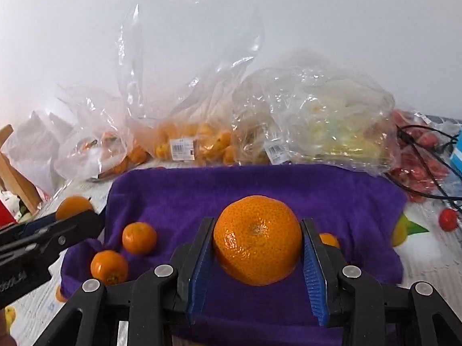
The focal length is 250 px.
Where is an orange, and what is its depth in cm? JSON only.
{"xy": [256, 233], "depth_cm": 9.9}
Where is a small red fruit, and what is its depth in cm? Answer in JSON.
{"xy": [448, 220], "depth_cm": 21.4}
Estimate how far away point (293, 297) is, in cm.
19.8
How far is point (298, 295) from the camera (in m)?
0.200
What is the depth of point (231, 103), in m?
0.334
